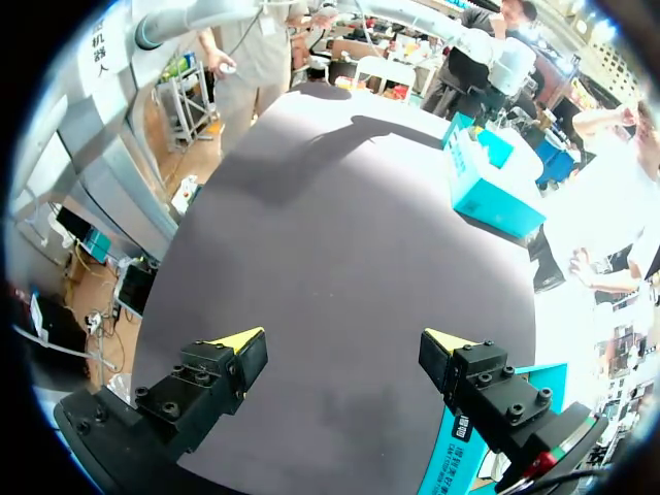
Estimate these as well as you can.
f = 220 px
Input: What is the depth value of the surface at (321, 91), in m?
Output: about 0.731 m
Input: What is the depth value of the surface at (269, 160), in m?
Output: about 0.506 m
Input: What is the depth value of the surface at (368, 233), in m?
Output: about 0.456 m
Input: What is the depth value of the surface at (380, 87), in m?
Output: about 2.024 m
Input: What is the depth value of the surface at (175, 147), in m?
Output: about 1.415 m
